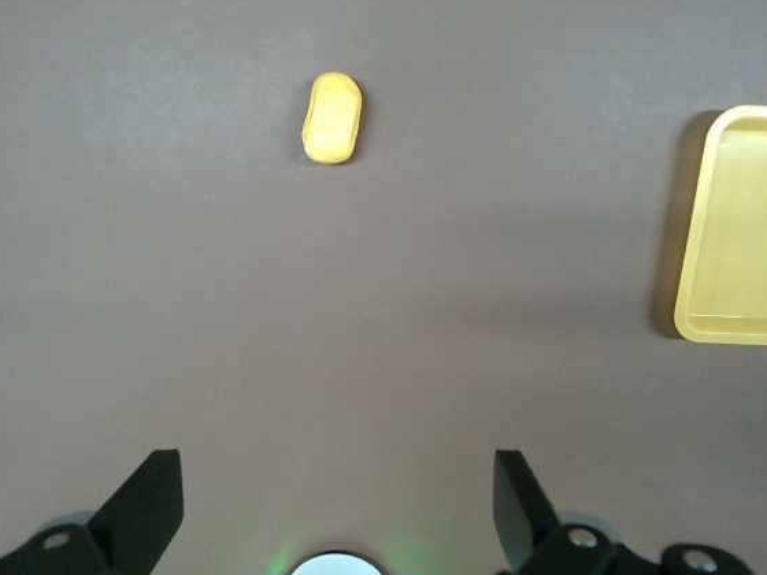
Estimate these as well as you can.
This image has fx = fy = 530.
Query: Given that the potato won't move, must the tray located at (753, 225) go left or right to reach it?
Result: left
Query: Quick check: is the potato less than 0.1 m wide? Answer yes or no.
Result: yes
Query: In image coordinates, must the potato move up or down to reach the tray located at (753, 225)?
Result: down
